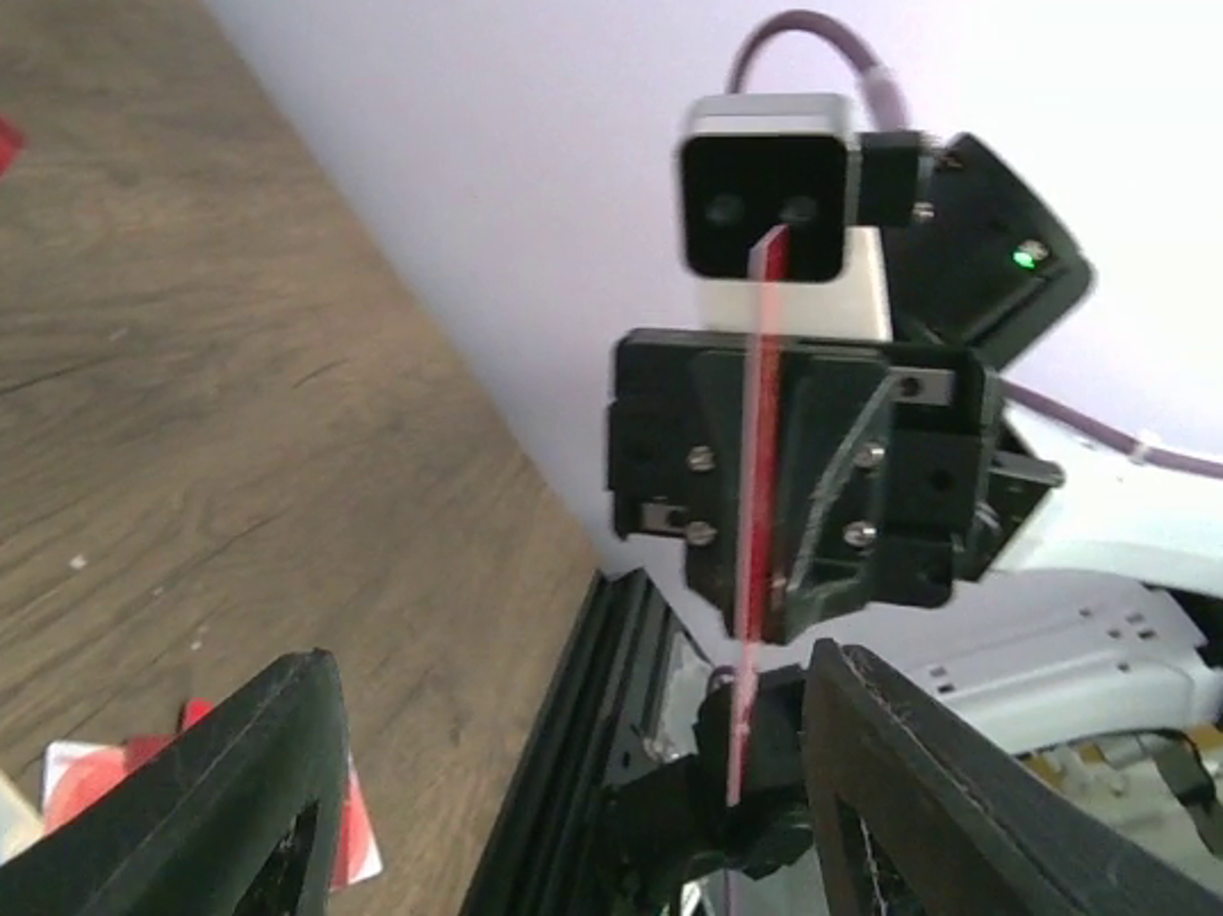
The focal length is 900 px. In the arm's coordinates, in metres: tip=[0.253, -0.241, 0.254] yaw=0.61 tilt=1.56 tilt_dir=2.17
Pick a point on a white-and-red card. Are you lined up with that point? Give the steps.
White-and-red card: at (770, 256)
Spot straight below the gripper: below the image
Error right in the image ≈ 0.030 m
Error up in the image ≈ 0.147 m
Image right, in the arm's axes = (cos(yaw), sin(yaw)) = (cos(0.61), sin(0.61)) = (0.820, 0.573)
Image up, in the arm's axes = (-sin(yaw), cos(yaw)) = (-0.573, 0.820)
Move = error right × image right + error up × image up = 0.030 × (0.820, 0.573) + 0.147 × (-0.573, 0.820) = (-0.060, 0.138) m
Target = tip + move = (0.253, -0.241) + (-0.060, 0.138) = (0.193, -0.103) m
Length of the move = √((-0.060)² + 0.138²) = 0.150 m
Lined up (within 0.02 m)? 0.150 ≥ 0.02, so no
